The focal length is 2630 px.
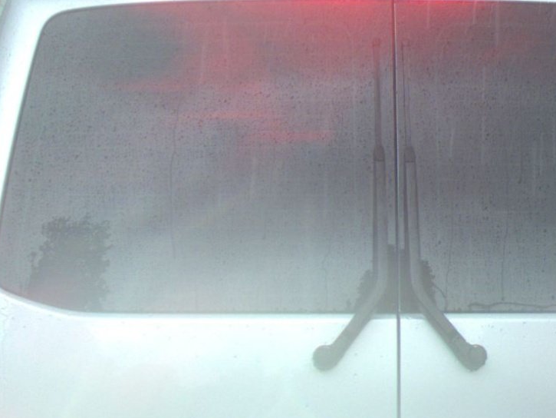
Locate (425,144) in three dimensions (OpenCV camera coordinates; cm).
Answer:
(27, -12, 472)

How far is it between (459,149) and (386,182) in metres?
0.15

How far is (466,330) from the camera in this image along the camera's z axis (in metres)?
4.68

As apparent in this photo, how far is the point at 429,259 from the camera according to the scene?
15.0ft

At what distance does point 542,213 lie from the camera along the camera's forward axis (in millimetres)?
4760

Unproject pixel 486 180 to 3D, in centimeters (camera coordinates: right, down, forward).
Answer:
(37, -5, 467)

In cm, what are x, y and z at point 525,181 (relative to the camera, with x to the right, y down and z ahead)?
(44, -5, 468)

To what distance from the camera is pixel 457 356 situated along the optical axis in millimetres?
4657

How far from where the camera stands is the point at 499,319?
186 inches

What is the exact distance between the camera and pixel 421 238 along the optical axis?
4720 millimetres

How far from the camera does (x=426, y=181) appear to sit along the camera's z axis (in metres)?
4.70

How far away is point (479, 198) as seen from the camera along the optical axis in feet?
15.4

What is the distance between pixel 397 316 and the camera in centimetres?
467
